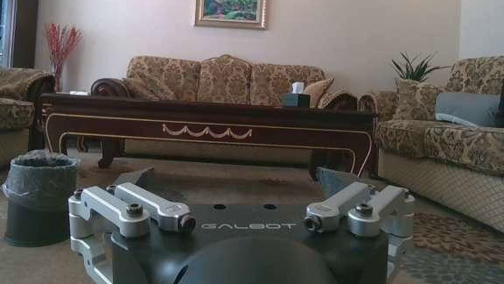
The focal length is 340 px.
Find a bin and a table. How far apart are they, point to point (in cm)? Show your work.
Bin: at (41, 199), depth ≈ 108.1 cm
Table: at (207, 129), depth ≈ 165.7 cm
Offset across the image ≈ 53.7 cm
Depth offset = 165.7 − 108.1 = 57.6 cm
Straight-line distance = √(offset across the image² + depth offset²) = √(53.7² + 57.6²) = 78.7 cm
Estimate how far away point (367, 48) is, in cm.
362.7
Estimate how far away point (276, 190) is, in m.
1.967
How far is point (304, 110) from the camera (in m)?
1.623
